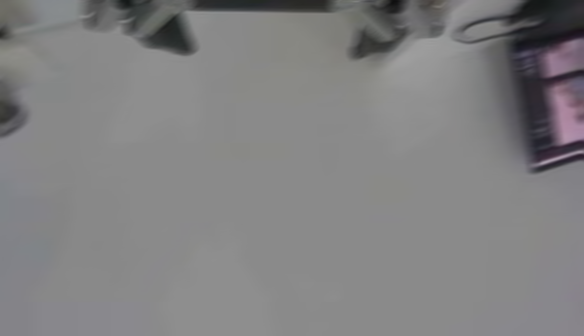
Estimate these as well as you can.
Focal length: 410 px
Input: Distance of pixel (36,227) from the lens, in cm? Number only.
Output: 62.9
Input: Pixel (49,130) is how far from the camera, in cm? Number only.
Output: 64.2
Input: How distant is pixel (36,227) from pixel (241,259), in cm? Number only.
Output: 32.3
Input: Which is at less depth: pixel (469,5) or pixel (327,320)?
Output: pixel (469,5)
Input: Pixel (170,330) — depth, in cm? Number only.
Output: 65.5
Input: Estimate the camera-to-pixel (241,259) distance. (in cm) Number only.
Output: 68.2
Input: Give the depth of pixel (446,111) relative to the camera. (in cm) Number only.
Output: 76.0
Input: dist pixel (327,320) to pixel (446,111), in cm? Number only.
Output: 43.2
